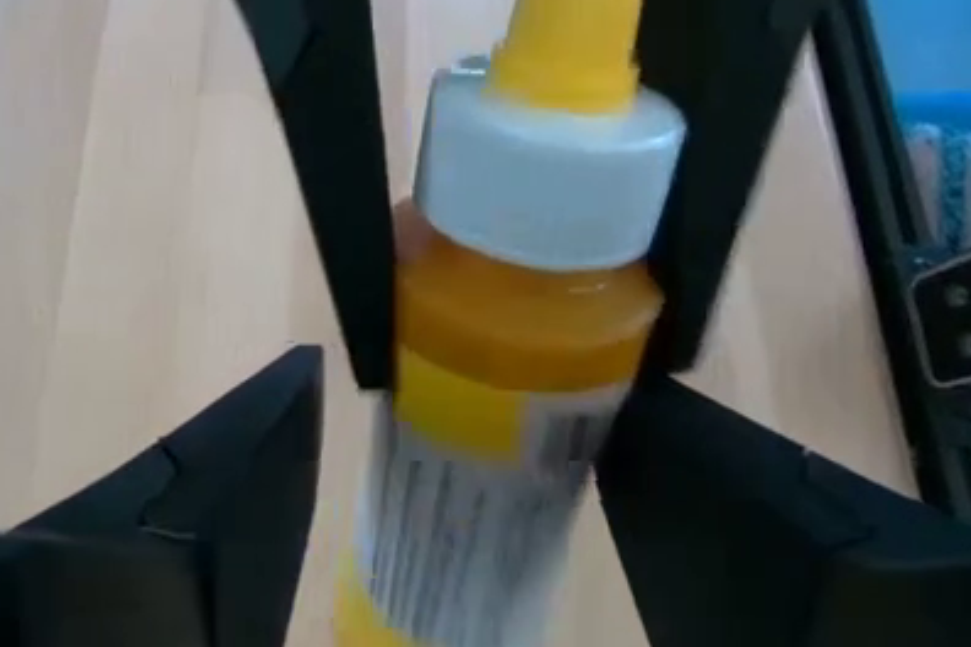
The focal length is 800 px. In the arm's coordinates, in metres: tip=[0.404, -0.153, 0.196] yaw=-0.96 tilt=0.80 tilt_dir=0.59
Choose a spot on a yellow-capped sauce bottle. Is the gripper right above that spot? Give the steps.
Yellow-capped sauce bottle: pixel (533, 287)
Spot straight below the gripper: (453, 381)
Offset right in the image ≈ 0.005 m
Offset up in the image ≈ 0.002 m
Image right, in the arm's axes = (cos(yaw), sin(yaw)) = (cos(-0.96), sin(-0.96)) = (0.574, -0.819)
Image up, in the arm's axes = (-sin(yaw), cos(yaw)) = (0.819, 0.574)
Move = offset right × image right + offset up × image up = 0.005 × (0.574, -0.819) + 0.002 × (0.819, 0.574) = (0.005, -0.003) m
Goal = tip + move = (0.404, -0.153) + (0.005, -0.003) = (0.409, -0.156) m
Length of the move = √(0.005² + (-0.003)²) = 0.006 m
Lined up (within 0.02 m)? 0.006 < 0.02, so yes
